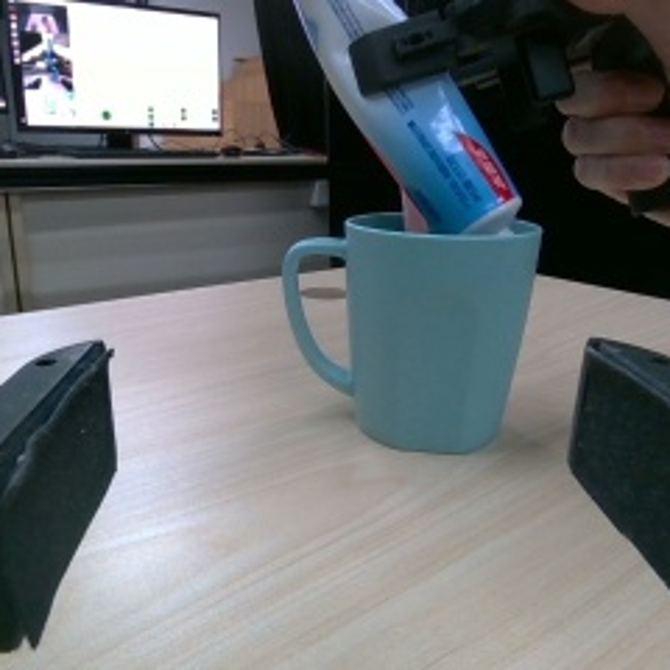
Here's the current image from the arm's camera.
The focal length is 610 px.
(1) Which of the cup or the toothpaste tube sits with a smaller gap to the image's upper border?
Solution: the toothpaste tube
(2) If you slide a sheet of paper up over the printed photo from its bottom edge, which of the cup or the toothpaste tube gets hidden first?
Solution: the cup
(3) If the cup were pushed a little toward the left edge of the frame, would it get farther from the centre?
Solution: no
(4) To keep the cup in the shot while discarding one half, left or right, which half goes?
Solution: left
